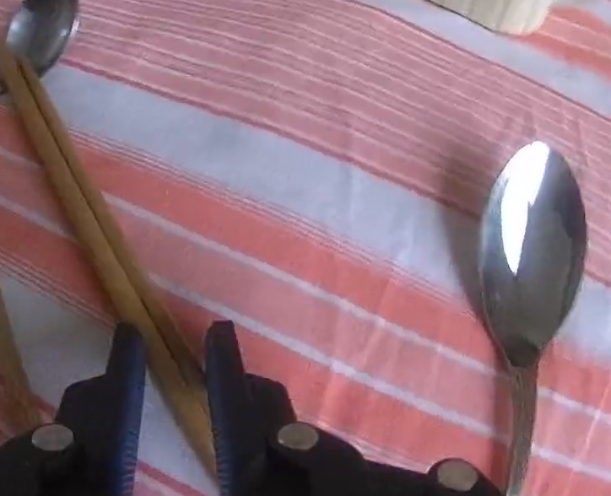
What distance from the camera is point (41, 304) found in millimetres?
131

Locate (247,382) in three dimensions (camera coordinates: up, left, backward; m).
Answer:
(-0.026, 0.010, -0.097)

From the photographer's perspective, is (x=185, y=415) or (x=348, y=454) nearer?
(x=348, y=454)

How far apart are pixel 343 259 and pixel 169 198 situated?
2.17 inches

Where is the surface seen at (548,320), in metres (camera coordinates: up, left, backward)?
(-0.023, -0.076, -0.147)

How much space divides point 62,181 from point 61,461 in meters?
0.11

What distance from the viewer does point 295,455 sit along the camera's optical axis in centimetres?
7.7

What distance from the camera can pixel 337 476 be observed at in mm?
73

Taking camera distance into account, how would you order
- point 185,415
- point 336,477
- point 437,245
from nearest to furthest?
point 336,477 < point 185,415 < point 437,245

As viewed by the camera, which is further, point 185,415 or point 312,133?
point 312,133

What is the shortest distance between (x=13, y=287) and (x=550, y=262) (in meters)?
0.16

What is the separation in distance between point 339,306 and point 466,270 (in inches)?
1.70

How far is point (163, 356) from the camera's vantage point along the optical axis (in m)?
0.13

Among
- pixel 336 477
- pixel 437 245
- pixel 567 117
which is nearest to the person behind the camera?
pixel 336 477

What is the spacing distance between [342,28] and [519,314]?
13.0 cm

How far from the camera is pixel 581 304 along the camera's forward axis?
0.16m

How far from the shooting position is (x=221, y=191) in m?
0.16

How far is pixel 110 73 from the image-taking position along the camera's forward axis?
0.570 feet

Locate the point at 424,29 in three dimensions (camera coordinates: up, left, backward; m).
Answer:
(0.092, -0.056, -0.208)

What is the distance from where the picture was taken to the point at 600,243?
17.0 centimetres

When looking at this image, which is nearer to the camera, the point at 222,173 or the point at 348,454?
the point at 348,454

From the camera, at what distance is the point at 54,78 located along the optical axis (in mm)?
169

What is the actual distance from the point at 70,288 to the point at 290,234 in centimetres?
6.5
